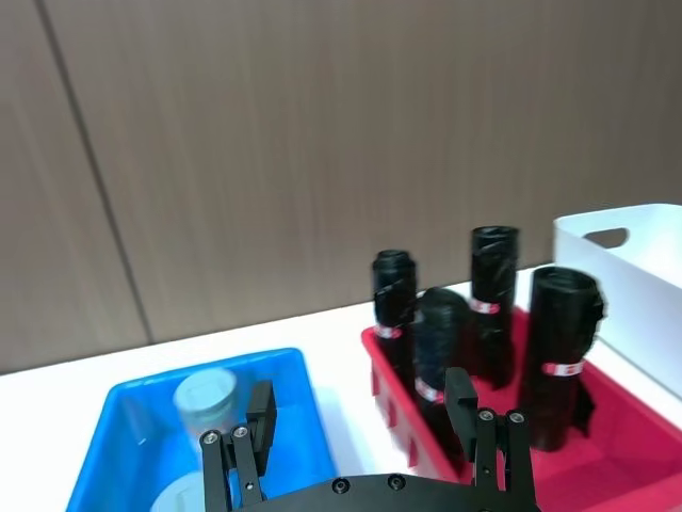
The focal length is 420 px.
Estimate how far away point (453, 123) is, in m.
0.556
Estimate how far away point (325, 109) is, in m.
0.506
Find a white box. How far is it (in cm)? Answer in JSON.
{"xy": [637, 272], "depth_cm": 42.5}
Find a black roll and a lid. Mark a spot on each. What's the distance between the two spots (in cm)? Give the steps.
Black roll: at (567, 304), depth ≈ 30.6 cm
Lid: at (205, 392), depth ≈ 34.2 cm
Difference in the image plane ≈ 28.8 cm
Depth difference = 34.2 - 30.6 = 3.6 cm
Straight-line distance = sqrt(difference in the image plane^2 + depth difference^2) = sqrt(28.8^2 + 3.6^2) = 29.0 cm
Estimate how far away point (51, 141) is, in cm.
44.3
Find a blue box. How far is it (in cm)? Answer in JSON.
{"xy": [141, 452], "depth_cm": 38.4}
